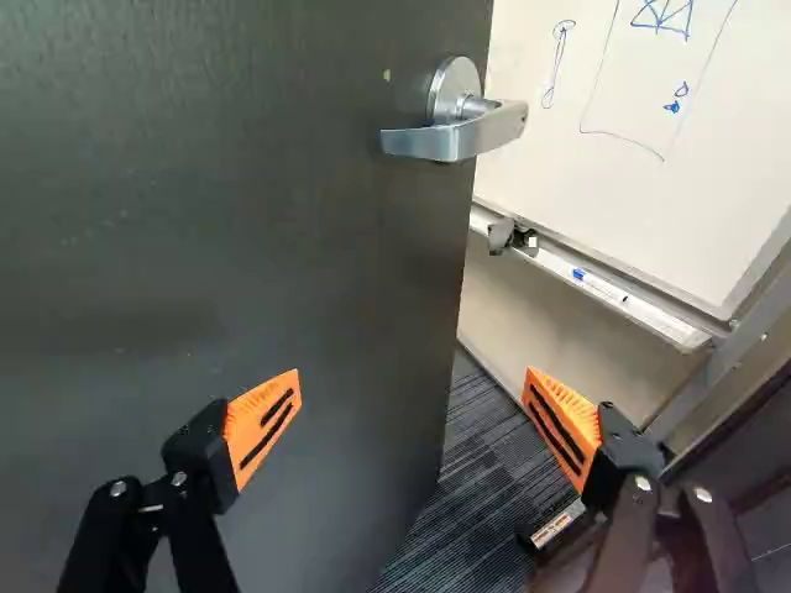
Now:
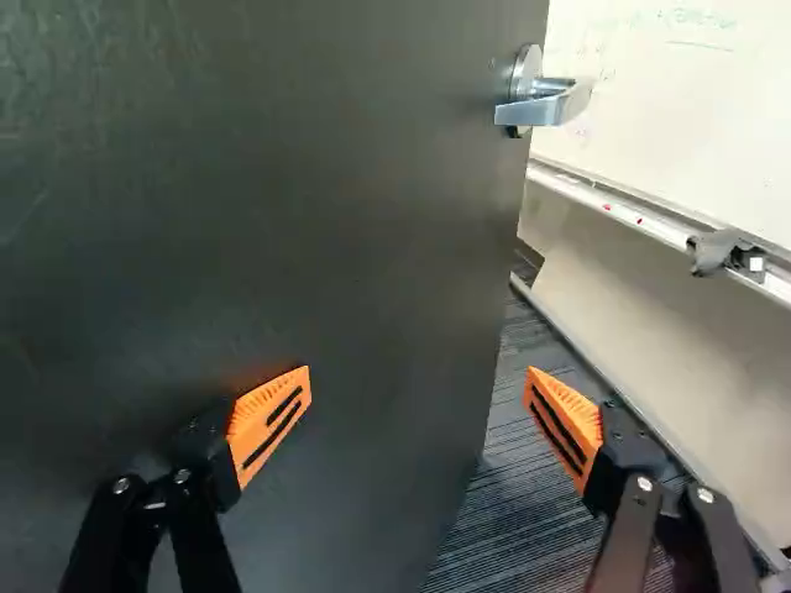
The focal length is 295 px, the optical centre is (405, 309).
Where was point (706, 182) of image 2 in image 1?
[497, 181]
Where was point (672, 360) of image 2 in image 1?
[512, 327]
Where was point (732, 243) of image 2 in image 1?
[512, 227]
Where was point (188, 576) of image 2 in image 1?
on the gripper
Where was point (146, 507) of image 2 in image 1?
on the gripper
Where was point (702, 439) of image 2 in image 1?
hidden
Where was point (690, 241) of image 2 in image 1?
[489, 228]
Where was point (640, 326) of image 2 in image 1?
[490, 303]
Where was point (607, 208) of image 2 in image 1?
hidden
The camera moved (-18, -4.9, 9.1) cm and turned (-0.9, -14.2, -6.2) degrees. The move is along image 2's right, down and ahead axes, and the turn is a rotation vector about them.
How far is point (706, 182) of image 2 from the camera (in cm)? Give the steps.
Same point in image 1: (497, 181)
Lens distortion: too large to triangulate
Depth by eye: about 63.4 cm
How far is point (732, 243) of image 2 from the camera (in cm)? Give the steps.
Same point in image 1: (512, 227)
Lens distortion: too large to triangulate
Depth by eye: about 56.3 cm
